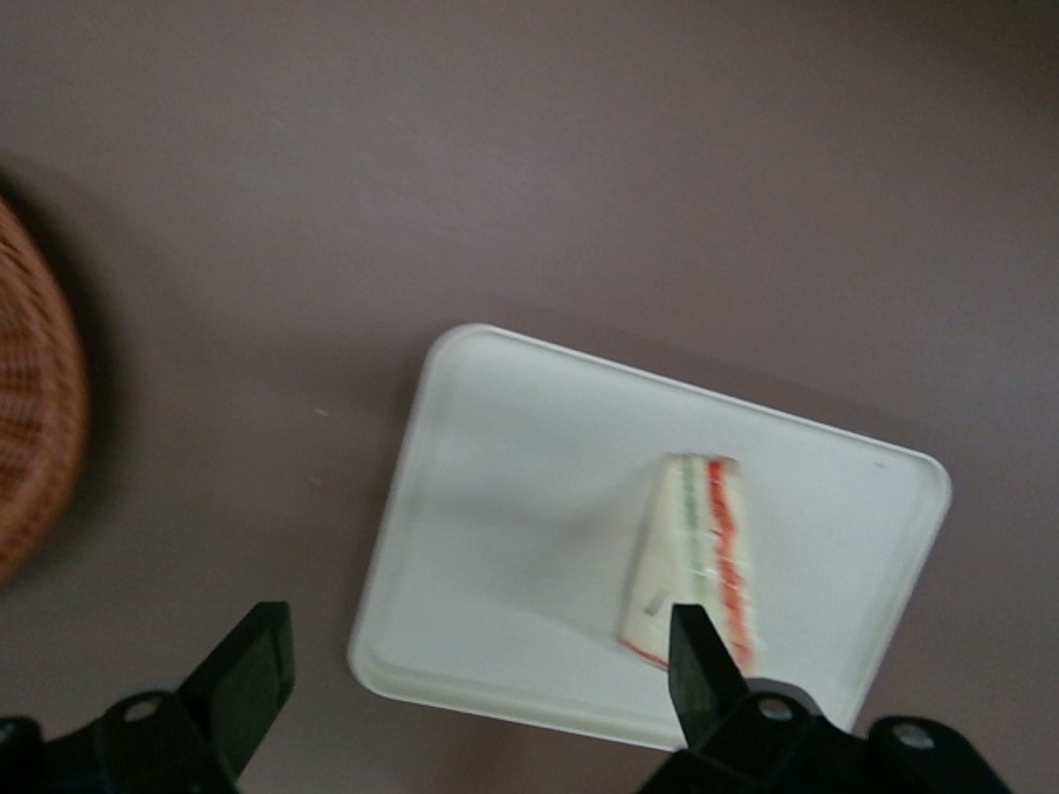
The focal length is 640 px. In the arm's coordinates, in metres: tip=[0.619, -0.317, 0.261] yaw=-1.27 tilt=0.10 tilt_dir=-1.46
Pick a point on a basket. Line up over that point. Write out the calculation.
Basket: at (42, 363)
Where the gripper would land: (473, 414)
Gap right in the picture ≈ -0.222 m
Gap up in the picture ≈ 0.045 m
Picture right, in the arm's axes = (cos(yaw), sin(yaw)) = (cos(-1.27), sin(-1.27)) = (0.296, -0.955)
Picture up, in the arm's axes = (-sin(yaw), cos(yaw)) = (0.955, 0.296)
Move = gap right × picture right + gap up × picture up = -0.222 × (0.296, -0.955) + 0.045 × (0.955, 0.296) = (-0.023, 0.225) m
Target = tip + move = (0.619, -0.317) + (-0.023, 0.225) = (0.596, -0.092) m
Length of the move = √((-0.023)² + 0.225²) = 0.226 m
Lined up before the move (within 0.02 m)? 0.226 ≥ 0.02, so no
